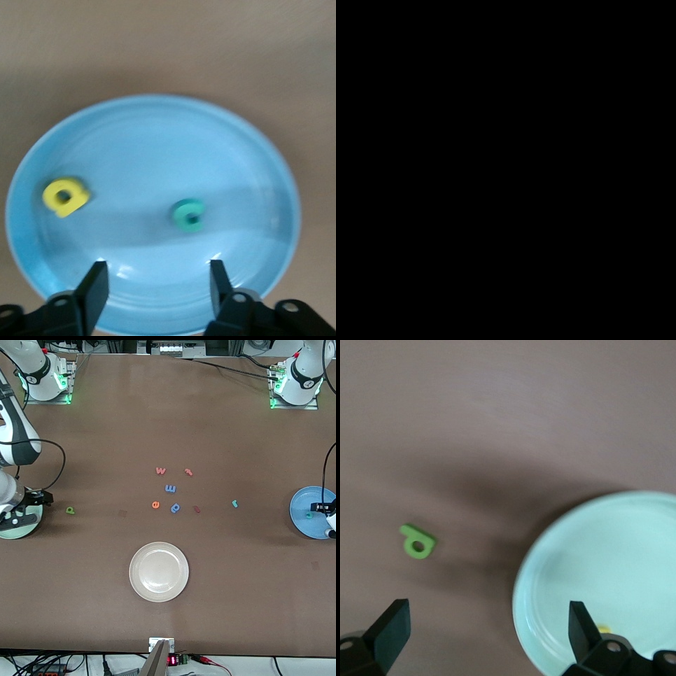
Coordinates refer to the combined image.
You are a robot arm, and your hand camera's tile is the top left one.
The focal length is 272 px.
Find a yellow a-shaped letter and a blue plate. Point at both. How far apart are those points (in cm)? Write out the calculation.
Yellow a-shaped letter: pixel (66, 197), depth ≈ 18.8 cm
Blue plate: pixel (152, 155), depth ≈ 18.1 cm
Offset across the image ≈ 6.7 cm
Depth offset = 18.8 - 18.1 = 0.7 cm
Straight-line distance = sqrt(offset across the image^2 + depth offset^2) = sqrt(6.7^2 + 0.7^2) = 6.7 cm
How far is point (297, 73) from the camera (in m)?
0.169
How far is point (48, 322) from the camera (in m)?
0.098
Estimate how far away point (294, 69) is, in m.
0.168
